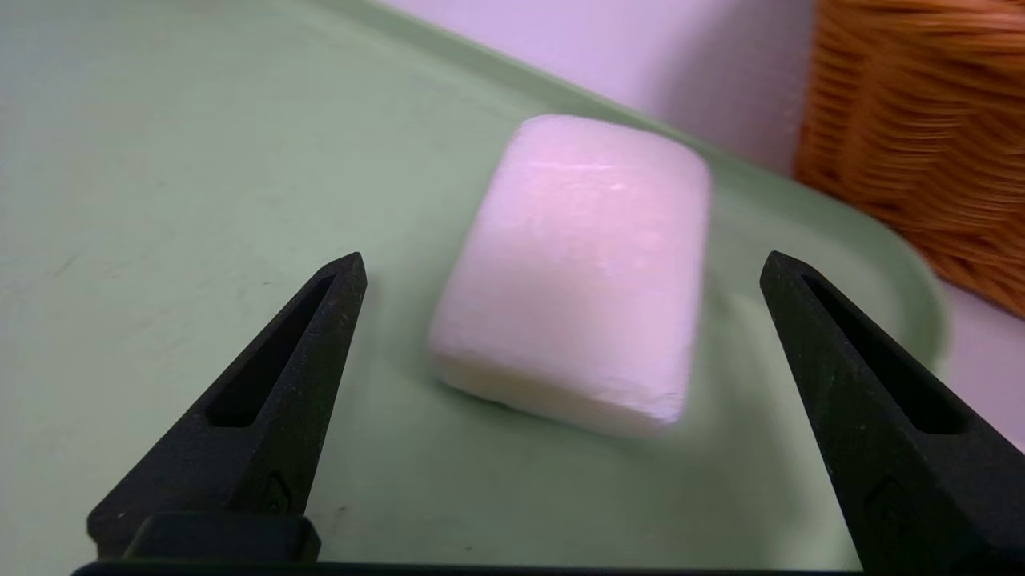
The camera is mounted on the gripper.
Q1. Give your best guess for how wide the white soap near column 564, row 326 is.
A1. Somewhere near 2.3 inches.

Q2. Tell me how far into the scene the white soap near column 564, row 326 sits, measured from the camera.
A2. Depth: 4.7 inches.

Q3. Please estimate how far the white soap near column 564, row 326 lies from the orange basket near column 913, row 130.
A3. About 3.8 inches apart.

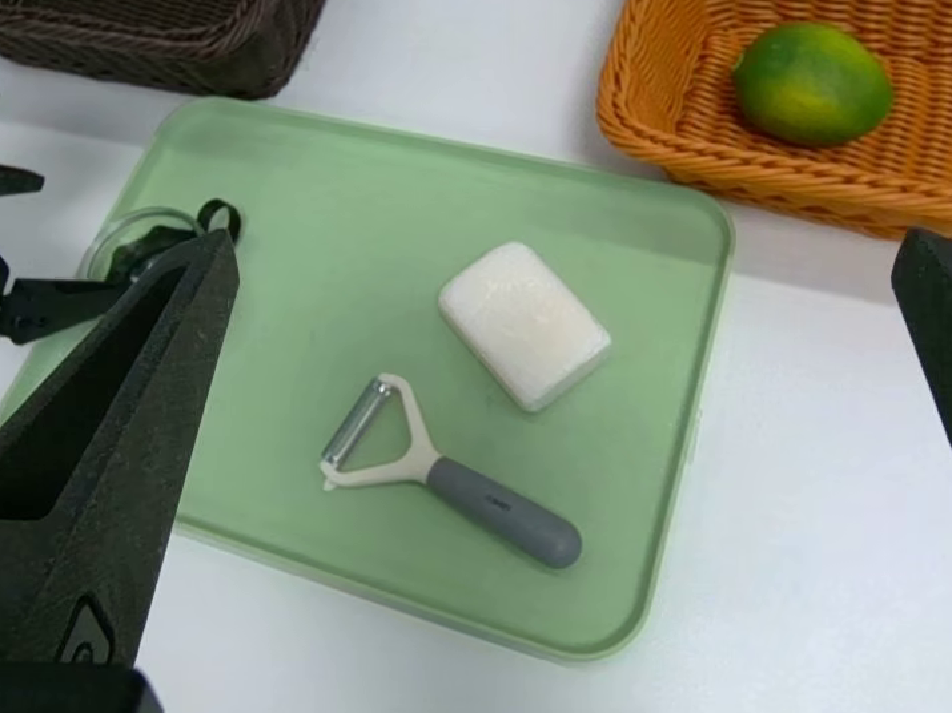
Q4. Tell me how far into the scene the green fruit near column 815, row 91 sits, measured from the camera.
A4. Depth: 18.0 inches.

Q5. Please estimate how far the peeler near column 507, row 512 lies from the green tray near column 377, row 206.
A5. About 8.4 inches apart.

